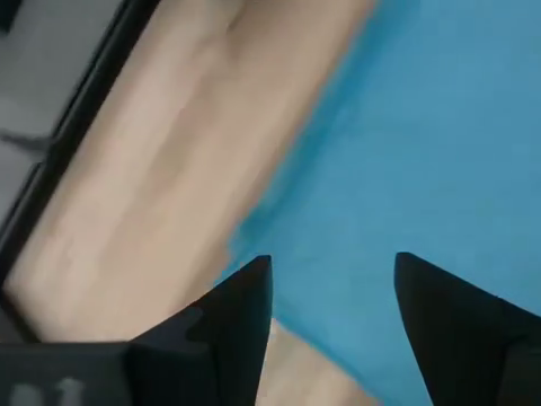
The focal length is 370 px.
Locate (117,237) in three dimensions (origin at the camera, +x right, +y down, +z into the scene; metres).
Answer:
(-0.130, 0.030, 0.322)

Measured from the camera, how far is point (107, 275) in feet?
1.047

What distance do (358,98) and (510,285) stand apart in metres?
0.146

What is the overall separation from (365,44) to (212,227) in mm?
172

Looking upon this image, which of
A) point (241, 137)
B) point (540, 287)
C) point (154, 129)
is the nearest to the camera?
point (540, 287)

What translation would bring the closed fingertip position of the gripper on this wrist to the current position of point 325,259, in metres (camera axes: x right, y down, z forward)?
(0.017, 0.017, 0.126)

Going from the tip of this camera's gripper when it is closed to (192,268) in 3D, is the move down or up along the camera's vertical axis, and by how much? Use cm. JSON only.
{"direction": "down", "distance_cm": 3.0}

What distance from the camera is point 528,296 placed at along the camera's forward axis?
7.08 inches

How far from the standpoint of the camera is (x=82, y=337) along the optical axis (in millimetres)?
319

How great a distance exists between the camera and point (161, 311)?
0.286 m

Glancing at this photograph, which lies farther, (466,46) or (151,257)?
(151,257)

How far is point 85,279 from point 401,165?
0.282 metres

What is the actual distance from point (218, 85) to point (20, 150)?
20.3 cm

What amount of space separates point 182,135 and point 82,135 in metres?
0.121

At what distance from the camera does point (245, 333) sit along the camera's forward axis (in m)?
0.075

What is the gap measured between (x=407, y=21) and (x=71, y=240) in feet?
1.097

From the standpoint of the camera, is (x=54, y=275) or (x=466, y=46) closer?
(x=466, y=46)

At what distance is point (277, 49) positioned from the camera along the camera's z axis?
283mm

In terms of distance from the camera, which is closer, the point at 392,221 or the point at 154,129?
the point at 392,221

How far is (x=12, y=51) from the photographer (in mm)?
2150

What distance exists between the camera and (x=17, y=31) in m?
2.171

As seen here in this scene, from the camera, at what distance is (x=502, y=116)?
7.93 inches

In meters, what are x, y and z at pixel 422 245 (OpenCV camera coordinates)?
(0.089, 0.025, 0.209)

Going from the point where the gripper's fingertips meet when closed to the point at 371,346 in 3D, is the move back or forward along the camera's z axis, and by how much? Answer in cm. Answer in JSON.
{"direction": "forward", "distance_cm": 10.3}

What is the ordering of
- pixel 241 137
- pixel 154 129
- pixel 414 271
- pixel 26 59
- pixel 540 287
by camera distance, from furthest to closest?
pixel 26 59 → pixel 154 129 → pixel 241 137 → pixel 540 287 → pixel 414 271

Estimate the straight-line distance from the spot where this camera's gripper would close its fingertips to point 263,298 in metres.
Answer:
0.028

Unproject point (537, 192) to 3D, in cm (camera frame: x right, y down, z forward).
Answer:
(14.5, -0.6, 18.6)
